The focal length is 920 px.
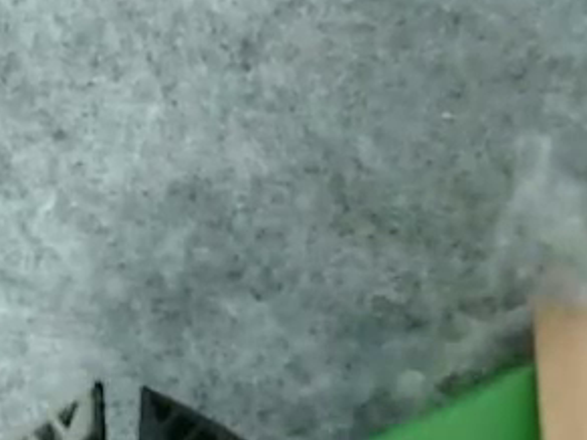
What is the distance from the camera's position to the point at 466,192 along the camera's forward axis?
13.3cm

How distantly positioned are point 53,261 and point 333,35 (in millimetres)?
50

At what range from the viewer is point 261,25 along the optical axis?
13.1 centimetres

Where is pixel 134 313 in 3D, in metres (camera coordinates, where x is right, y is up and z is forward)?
(-0.022, -0.013, 0.127)

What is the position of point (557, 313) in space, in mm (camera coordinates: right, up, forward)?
(36, -13, 130)

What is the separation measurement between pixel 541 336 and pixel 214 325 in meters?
0.044

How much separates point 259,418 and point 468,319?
3.3cm

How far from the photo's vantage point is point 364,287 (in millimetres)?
131

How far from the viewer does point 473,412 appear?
0.122 m

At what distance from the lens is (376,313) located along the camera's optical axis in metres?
0.131

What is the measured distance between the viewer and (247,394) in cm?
12.9

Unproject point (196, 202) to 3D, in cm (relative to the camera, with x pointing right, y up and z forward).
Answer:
(-1.4, 0.2, 12.9)

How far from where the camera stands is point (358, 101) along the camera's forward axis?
0.433 ft

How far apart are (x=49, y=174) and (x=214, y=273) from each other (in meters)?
0.027

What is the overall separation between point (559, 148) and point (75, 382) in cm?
7.6

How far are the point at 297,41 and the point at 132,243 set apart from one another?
36 millimetres

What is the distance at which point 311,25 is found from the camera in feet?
0.432

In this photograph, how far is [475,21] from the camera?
0.134 m
